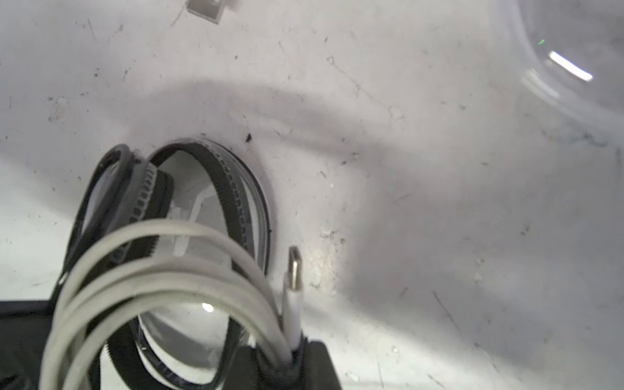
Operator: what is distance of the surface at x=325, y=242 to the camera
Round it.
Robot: 0.14 metres
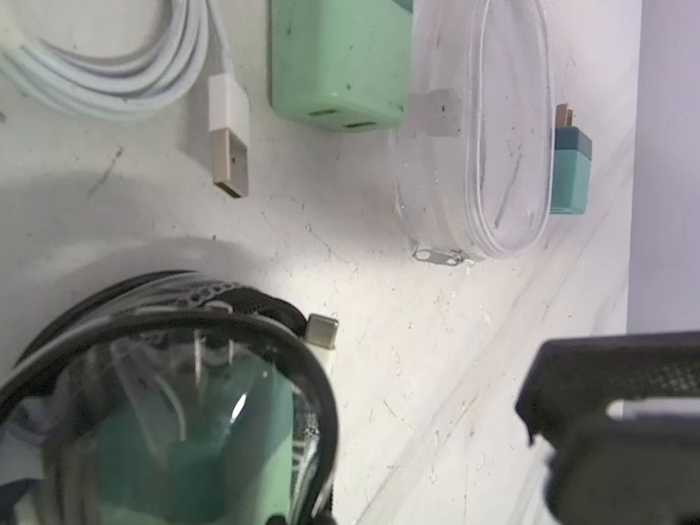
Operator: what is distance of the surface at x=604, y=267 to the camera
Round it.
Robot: 0.51 metres
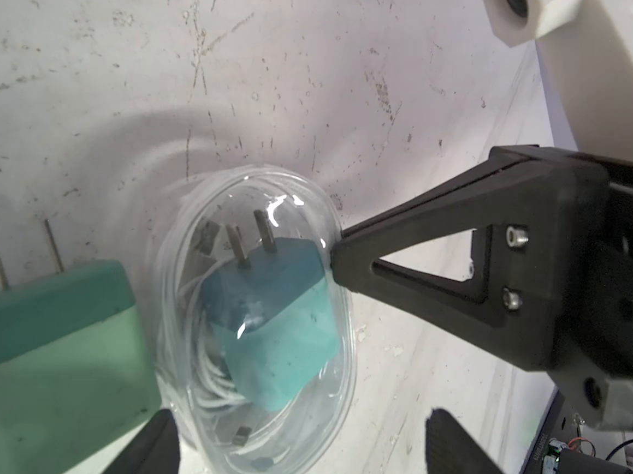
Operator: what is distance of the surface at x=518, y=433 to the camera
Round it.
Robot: 0.35 metres
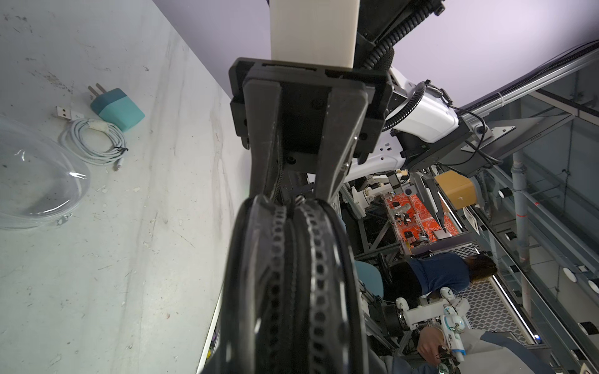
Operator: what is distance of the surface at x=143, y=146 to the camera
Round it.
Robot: 0.33 metres
